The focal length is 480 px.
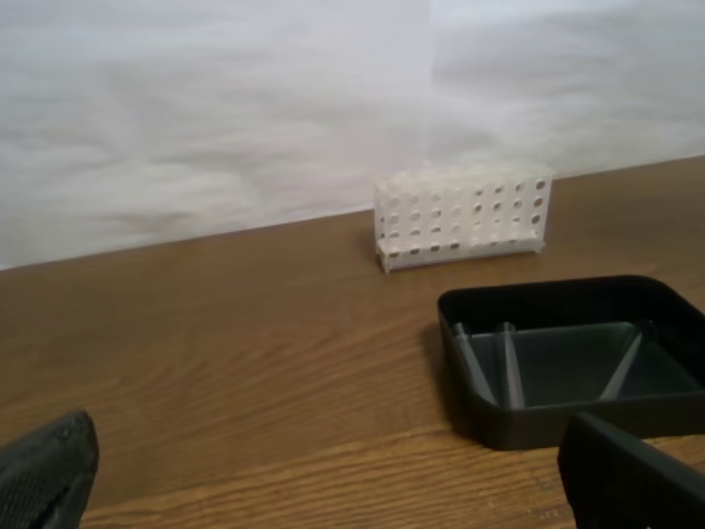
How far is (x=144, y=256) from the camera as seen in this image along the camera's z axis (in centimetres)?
57.5

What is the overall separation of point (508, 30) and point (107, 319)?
577mm

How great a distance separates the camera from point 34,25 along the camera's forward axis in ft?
1.510

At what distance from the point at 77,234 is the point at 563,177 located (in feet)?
2.253

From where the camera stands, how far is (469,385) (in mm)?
317

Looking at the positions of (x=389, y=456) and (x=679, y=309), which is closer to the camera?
(x=389, y=456)

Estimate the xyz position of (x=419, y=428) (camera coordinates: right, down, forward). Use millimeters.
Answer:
(45, 112, 327)

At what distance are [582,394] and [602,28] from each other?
0.520 meters

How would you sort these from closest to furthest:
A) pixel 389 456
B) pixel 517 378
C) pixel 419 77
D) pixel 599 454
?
pixel 599 454 → pixel 389 456 → pixel 517 378 → pixel 419 77

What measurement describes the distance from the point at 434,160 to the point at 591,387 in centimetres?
38.9

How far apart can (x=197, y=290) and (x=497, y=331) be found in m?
0.304

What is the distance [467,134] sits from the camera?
2.156ft

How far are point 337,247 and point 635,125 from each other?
0.500 m

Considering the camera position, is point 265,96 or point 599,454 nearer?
point 599,454

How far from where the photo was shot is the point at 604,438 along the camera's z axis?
8.4 cm

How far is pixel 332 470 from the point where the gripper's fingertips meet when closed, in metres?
0.224

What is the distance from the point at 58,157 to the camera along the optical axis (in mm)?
524

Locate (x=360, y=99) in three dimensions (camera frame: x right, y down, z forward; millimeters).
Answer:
(9, -205, 592)

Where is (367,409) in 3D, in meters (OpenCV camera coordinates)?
(0.011, 0.104, 0.344)

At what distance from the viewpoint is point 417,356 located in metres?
0.393

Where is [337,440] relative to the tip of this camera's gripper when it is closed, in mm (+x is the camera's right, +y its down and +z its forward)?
(-5, 83, 224)

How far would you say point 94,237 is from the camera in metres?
0.580

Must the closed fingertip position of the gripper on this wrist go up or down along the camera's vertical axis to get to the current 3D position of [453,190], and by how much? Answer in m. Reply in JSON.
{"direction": "up", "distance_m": 0.110}

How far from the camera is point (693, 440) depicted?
0.312 metres

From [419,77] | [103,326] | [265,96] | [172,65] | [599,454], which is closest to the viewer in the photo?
[599,454]

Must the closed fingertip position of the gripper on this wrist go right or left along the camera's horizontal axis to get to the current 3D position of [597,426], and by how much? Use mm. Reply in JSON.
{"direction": "right", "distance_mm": 50}

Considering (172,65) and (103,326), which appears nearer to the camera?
(103,326)
